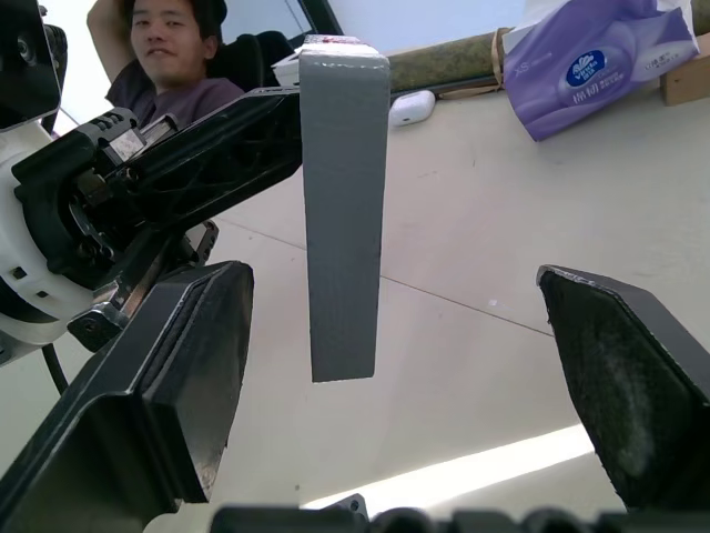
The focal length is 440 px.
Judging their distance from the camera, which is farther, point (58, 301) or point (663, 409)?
point (58, 301)

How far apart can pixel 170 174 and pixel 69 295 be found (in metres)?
0.050

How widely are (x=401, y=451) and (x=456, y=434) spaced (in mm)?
33

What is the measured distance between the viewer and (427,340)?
293 millimetres

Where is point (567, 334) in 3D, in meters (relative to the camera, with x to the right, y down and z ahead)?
(0.043, 0.015, 0.090)

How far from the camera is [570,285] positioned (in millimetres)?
88

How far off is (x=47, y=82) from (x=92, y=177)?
53 millimetres

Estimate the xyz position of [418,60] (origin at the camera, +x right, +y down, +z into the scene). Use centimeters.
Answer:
(7.4, -25.0, 53.2)

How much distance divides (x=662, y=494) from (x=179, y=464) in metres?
0.071

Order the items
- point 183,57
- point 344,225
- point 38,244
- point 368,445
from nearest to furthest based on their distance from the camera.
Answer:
point 344,225 < point 38,244 < point 368,445 < point 183,57

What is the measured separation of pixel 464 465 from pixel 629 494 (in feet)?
0.566

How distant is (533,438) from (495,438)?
1.9 centimetres

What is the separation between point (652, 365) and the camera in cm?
6.4

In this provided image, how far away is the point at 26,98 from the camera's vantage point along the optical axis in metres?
0.145

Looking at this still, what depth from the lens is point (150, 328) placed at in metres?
0.065

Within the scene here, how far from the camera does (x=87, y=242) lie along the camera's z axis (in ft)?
0.427

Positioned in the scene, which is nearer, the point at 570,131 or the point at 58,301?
the point at 58,301

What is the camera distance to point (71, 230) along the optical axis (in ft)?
0.419

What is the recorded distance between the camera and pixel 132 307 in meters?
0.121

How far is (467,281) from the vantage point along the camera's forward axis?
0.310 meters

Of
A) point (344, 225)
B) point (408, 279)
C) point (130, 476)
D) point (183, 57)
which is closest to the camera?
point (130, 476)

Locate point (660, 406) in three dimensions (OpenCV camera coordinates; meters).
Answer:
(0.044, 0.021, 0.062)
